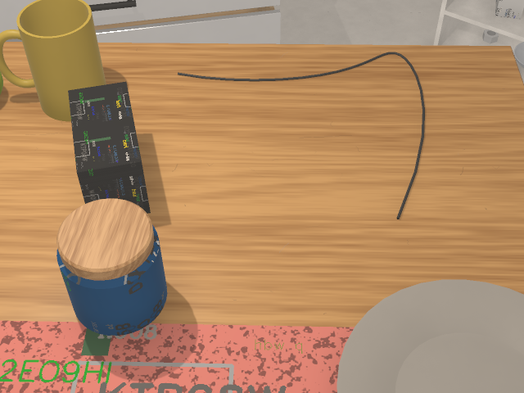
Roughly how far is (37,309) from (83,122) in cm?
18.8

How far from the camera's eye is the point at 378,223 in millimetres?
745

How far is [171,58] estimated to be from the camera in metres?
0.927

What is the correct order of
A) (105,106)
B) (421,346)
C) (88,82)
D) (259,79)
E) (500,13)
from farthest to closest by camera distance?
(500,13) → (259,79) → (88,82) → (105,106) → (421,346)

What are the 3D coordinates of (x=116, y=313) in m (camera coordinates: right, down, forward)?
(-0.122, 0.099, 0.626)

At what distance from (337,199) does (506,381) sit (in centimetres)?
24.6

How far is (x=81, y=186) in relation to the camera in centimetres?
70.4

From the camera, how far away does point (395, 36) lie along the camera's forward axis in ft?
6.990

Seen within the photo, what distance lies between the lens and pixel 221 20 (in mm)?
1347

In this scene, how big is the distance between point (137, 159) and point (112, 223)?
10.0cm

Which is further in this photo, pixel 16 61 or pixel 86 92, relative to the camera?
pixel 16 61

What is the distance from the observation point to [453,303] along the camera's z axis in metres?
0.665

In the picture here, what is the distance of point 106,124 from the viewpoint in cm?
73.4

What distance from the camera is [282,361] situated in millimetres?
640

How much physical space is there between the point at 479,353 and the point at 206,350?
0.235 m

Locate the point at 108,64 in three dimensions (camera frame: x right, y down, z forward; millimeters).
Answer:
(-190, -164, 920)

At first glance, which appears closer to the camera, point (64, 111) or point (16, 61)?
point (64, 111)
